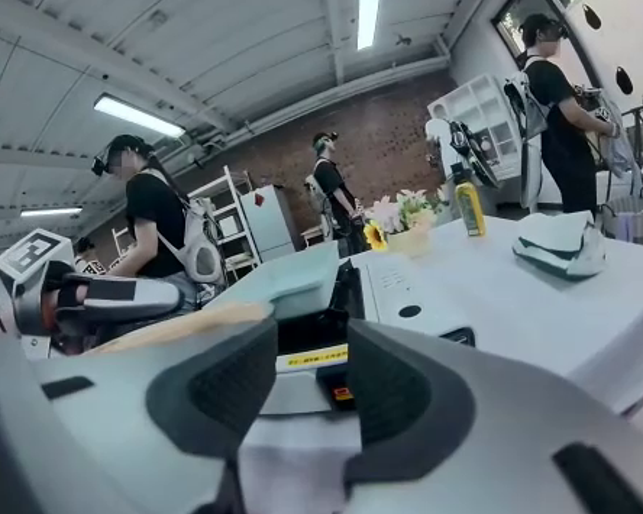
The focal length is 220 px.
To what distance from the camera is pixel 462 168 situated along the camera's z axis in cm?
48.8

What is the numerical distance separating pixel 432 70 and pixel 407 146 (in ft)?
4.75

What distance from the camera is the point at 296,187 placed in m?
3.46

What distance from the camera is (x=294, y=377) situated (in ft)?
0.66

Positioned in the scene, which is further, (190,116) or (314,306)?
(190,116)

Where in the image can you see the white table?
[597,309]

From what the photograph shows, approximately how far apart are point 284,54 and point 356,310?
307.0cm

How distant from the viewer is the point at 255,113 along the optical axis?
10.312 ft

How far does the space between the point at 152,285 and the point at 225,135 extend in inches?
151.13

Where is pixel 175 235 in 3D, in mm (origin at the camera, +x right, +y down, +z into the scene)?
(-662, -78, 887)

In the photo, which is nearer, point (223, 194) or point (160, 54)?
point (160, 54)

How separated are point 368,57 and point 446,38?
1341mm

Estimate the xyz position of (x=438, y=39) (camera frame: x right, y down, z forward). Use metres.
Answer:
(1.912, -3.277, 2.171)

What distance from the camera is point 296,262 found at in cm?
42.3

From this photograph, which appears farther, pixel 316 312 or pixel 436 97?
pixel 436 97

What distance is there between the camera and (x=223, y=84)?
2.15m

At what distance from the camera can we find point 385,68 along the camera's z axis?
2.69 meters

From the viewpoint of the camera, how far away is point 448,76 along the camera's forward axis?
264.0cm

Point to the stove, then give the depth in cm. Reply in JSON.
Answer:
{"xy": [425, 285], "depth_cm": 25.2}
